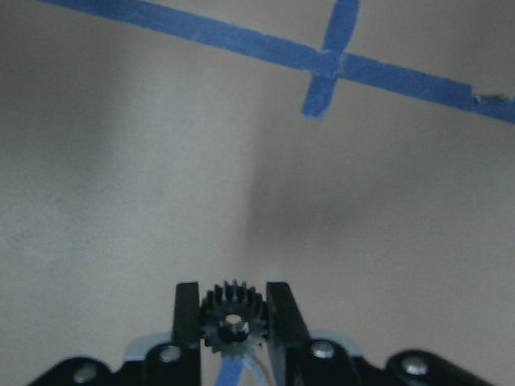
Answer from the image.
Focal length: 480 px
How far is the gear from the end effector fingertips? (in centimeters) Format: JSON

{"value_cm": 0.9}

